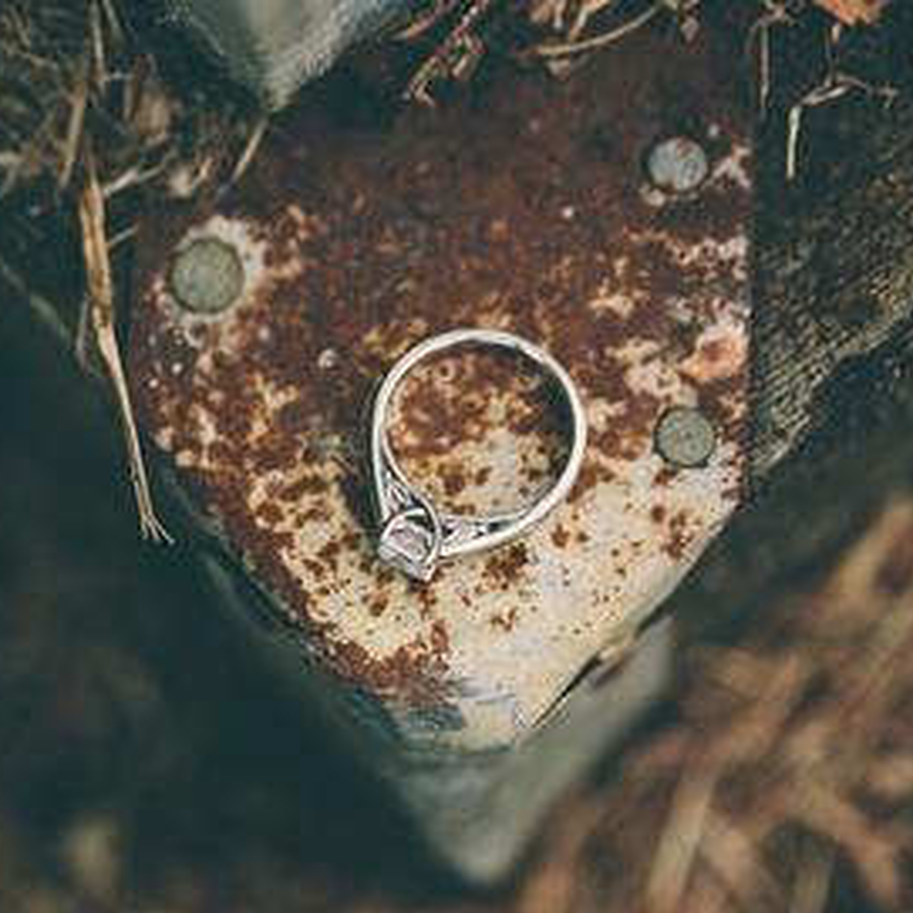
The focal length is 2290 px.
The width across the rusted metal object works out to 5.6 centimetres.
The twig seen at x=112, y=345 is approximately 0.2 centimetres in width.
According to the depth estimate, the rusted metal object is 19.9 centimetres from the camera.
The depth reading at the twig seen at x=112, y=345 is 19.8 centimetres.
